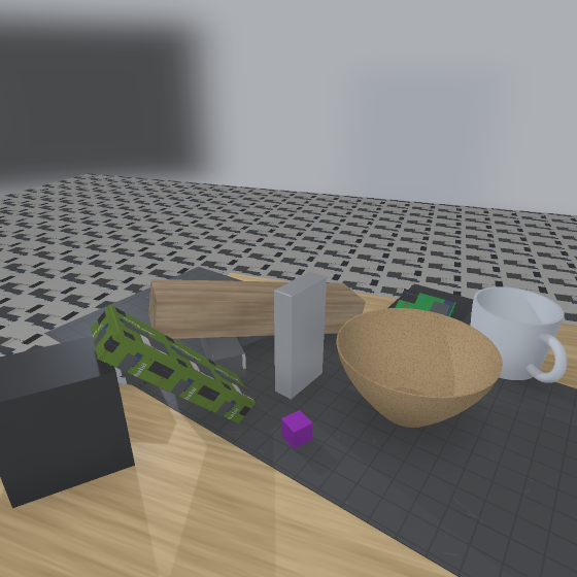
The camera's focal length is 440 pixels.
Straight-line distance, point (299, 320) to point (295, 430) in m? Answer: 0.097
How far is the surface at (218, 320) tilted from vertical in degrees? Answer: 0
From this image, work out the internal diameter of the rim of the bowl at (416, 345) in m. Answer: 0.140
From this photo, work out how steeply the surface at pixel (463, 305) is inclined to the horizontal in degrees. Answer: 0
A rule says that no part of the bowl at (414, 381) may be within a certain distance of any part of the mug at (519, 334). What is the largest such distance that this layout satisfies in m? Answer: 0.037
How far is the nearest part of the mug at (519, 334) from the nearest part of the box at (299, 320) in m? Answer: 0.165
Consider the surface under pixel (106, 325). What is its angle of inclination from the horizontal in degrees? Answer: 45
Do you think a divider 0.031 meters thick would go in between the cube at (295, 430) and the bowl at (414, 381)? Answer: Yes.
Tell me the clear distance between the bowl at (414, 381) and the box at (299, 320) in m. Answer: 0.024
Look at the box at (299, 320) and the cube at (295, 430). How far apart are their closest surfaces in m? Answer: 0.038
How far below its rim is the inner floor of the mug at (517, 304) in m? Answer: 0.068
